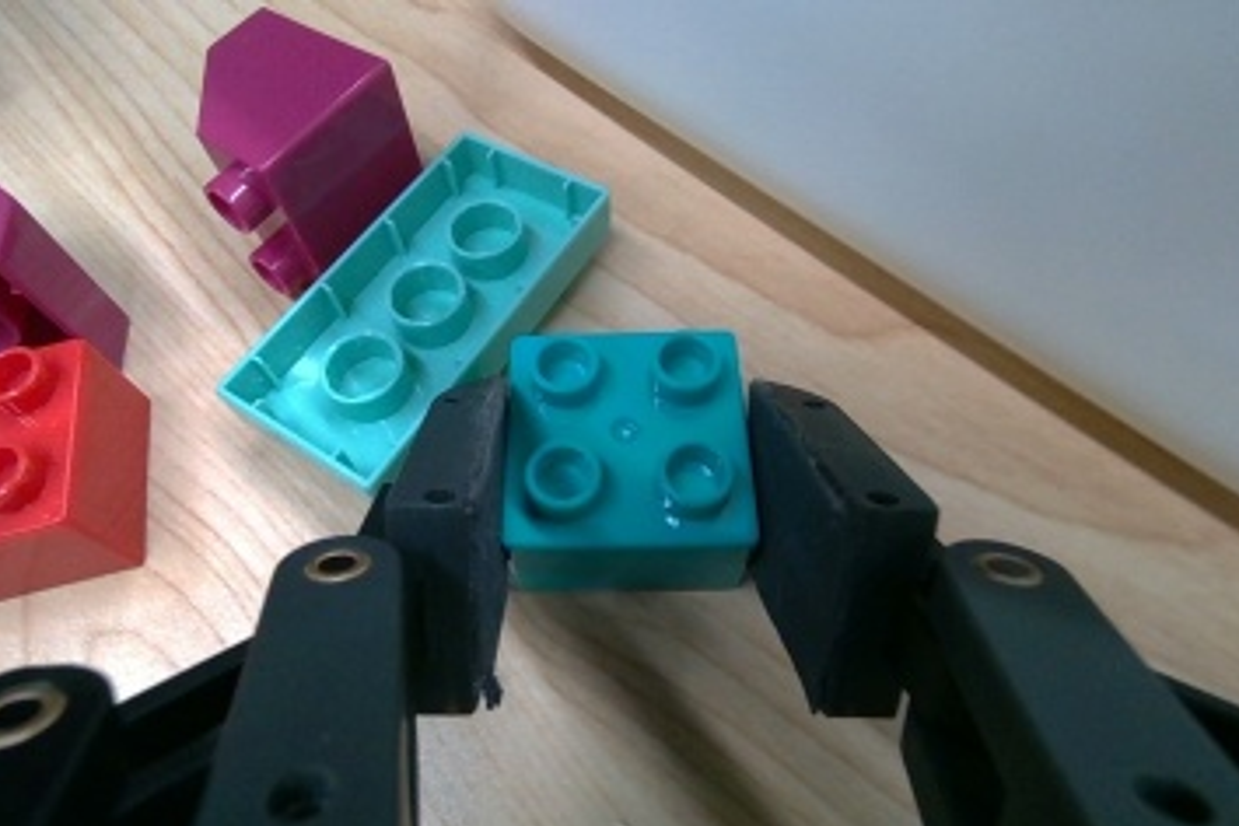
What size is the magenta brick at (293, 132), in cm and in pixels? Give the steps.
True size ~ 3.4 cm
Edges: (218, 208), (369, 57)
Size in the image = sqrt((369 - 218)**2 + (208 - 57)**2) = 214 px
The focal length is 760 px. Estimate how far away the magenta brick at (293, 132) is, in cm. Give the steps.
Depth = focal length * true size / size in the image = 760 * 3.4 / 214 = 12.1 cm
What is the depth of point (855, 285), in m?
0.131
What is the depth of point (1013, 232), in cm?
9.6
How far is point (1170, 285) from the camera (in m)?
0.084
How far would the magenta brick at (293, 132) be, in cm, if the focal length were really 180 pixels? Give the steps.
Depth = focal length * true size / size in the image = 180 * 3.4 / 214 = 2.9 cm
